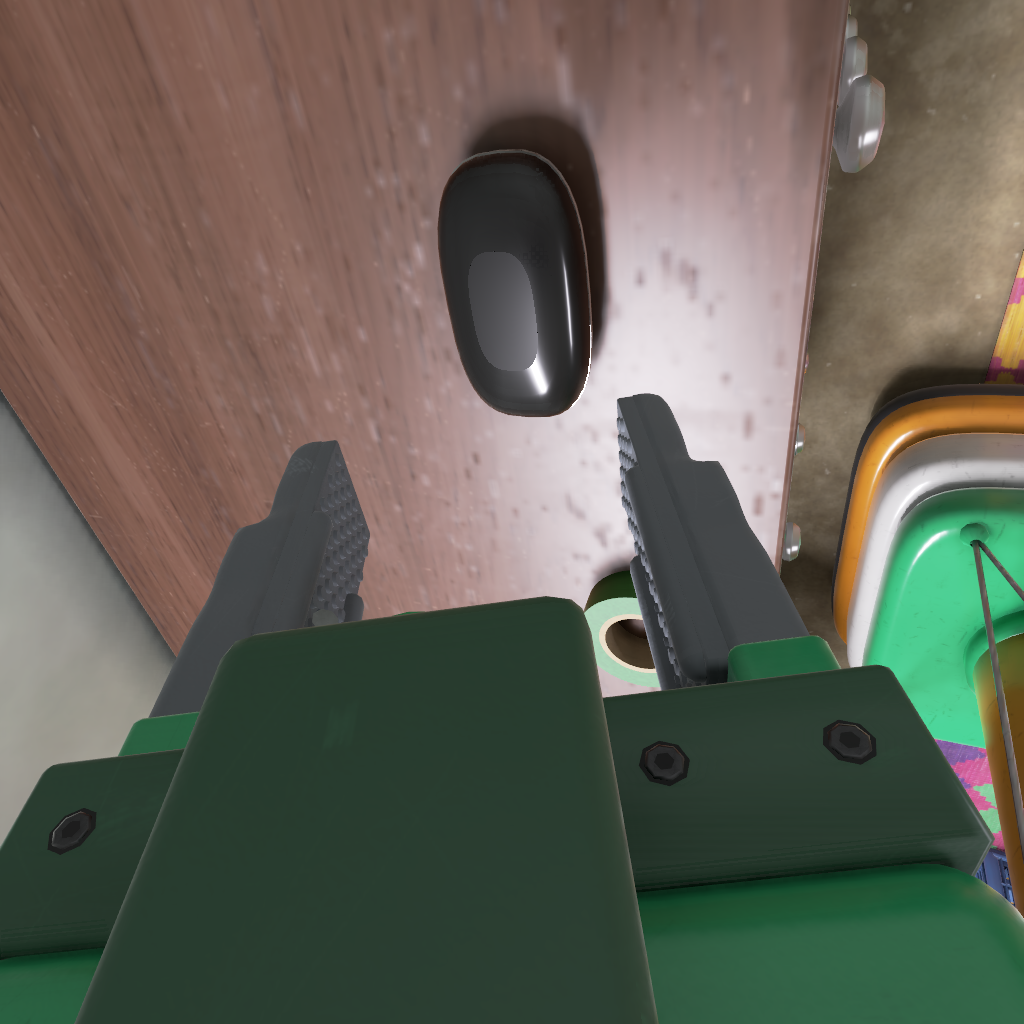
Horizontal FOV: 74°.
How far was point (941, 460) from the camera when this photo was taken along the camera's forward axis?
0.825 meters

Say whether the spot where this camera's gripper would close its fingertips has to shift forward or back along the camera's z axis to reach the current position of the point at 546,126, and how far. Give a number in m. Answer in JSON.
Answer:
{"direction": "forward", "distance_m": 0.062}

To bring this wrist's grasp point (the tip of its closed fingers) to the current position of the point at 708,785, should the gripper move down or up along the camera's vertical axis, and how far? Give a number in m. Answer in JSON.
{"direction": "down", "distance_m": 0.036}

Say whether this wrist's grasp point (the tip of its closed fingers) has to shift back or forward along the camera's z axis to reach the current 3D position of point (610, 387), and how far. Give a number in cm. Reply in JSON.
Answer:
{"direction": "forward", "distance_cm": 11.2}

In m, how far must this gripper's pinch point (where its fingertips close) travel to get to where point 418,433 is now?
0.168

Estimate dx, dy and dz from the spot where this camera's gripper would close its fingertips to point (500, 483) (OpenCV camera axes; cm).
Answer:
(0.1, -0.4, 16.3)

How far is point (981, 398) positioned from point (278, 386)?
2.936 feet

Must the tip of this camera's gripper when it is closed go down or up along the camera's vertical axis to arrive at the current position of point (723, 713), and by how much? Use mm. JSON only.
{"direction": "down", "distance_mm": 31}

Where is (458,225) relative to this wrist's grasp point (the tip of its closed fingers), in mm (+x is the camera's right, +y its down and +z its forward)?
(-11, -83, 62)

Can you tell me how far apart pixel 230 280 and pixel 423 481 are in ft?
0.409

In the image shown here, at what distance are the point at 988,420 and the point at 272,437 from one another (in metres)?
0.877

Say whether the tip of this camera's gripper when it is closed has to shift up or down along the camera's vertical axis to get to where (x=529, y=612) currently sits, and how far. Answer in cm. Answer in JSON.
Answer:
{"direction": "down", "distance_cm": 1.8}

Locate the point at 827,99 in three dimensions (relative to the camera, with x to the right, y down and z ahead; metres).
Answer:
(0.089, -0.116, 0.191)

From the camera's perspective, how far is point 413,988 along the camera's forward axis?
1.37 inches

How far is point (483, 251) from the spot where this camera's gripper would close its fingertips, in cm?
9.8

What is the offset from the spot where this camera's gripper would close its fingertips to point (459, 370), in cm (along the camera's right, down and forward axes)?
(-1.6, -5.1, 13.2)

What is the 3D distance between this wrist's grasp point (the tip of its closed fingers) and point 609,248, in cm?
12.1

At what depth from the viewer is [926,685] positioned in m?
0.926

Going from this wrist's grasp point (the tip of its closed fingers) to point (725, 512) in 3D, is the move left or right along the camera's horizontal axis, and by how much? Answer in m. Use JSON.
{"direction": "right", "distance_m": 0.041}

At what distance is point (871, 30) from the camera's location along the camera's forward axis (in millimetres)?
766
